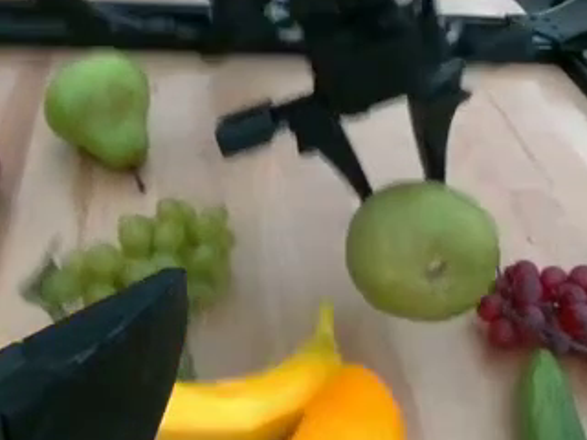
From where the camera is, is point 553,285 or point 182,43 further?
point 182,43

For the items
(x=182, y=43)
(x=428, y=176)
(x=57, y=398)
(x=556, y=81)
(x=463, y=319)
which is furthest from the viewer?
(x=556, y=81)

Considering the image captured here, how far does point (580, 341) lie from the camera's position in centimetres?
34.1

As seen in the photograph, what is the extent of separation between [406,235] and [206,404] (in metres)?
0.13

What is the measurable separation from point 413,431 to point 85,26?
0.44 meters

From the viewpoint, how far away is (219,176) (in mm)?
456

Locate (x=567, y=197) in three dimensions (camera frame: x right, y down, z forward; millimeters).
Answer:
(232, -19, 483)

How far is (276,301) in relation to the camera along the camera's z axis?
0.38 metres

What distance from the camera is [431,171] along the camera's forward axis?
341 mm

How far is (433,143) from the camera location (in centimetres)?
33.0

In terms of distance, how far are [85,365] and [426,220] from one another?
0.742 feet

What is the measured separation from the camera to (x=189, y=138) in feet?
1.59

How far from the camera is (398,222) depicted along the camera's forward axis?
28.5cm

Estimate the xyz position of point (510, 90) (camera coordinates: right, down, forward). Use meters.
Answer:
(0.227, -0.135, 0.596)

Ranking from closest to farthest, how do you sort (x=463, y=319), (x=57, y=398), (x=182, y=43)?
(x=57, y=398) < (x=463, y=319) < (x=182, y=43)

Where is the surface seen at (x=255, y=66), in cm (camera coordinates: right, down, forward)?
(-3.5, -14.9, 57.1)

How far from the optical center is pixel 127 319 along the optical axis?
85mm

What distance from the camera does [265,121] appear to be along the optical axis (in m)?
0.32

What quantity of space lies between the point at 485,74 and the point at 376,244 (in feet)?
1.32

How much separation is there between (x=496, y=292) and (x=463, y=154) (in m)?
0.17

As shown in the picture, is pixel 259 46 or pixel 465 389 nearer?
pixel 465 389

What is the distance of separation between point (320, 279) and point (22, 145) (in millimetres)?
248

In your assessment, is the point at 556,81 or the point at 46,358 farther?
the point at 556,81
